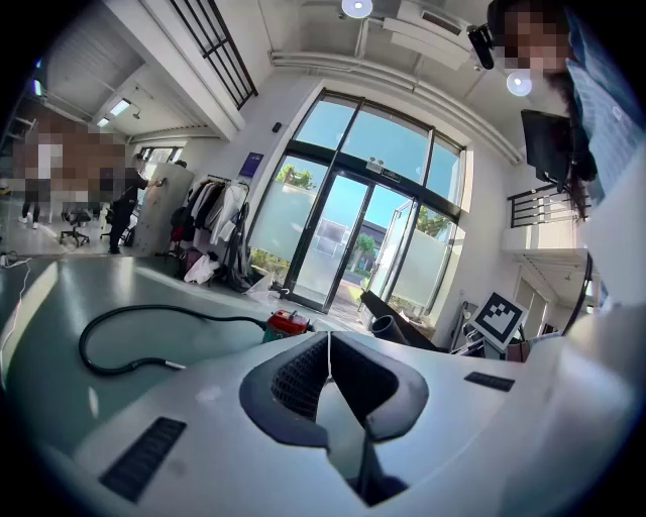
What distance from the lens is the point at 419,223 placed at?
2.468 meters

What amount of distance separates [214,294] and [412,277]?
3010 millimetres

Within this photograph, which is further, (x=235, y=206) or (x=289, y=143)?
(x=289, y=143)

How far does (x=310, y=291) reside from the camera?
8.245ft

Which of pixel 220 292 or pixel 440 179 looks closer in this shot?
pixel 220 292

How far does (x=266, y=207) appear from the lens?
2493mm

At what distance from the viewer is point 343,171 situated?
2.405 metres

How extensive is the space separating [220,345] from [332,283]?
178.6 cm

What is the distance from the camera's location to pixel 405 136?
7.783ft

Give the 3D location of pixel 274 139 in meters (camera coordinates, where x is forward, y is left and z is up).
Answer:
(2.134, 0.890, 2.012)

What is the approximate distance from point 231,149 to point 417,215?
3497 millimetres

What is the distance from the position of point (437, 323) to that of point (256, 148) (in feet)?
13.929

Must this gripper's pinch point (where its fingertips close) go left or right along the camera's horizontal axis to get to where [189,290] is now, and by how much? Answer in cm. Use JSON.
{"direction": "left", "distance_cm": 163.6}

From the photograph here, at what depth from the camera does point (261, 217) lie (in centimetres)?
250.0

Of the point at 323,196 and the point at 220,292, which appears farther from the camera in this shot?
the point at 323,196

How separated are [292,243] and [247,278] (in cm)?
91.7

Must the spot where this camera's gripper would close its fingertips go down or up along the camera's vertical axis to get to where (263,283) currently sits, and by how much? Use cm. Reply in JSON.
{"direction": "down", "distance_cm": 29.6}

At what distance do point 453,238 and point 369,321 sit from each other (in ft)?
7.131

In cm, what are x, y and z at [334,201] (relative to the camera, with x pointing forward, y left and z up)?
(246.5, -13.2, 95.6)

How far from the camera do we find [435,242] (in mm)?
2440

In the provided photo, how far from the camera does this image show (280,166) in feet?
7.977

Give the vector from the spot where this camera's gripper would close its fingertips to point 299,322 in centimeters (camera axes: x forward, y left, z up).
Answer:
(95.9, 21.0, -42.0)

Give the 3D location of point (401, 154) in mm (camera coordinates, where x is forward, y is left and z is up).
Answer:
(2371, -1389, 1935)

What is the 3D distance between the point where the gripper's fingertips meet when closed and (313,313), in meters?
2.393

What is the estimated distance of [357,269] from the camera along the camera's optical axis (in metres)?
2.872
